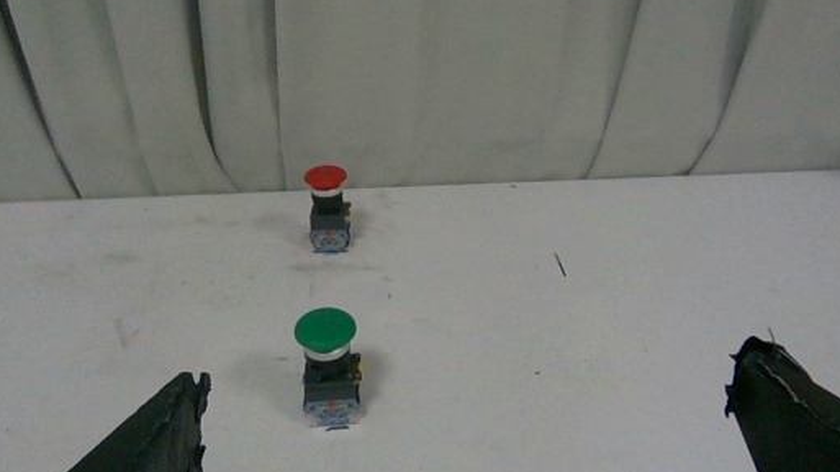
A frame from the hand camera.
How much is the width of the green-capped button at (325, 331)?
3.7 cm
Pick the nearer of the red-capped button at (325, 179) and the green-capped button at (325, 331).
the green-capped button
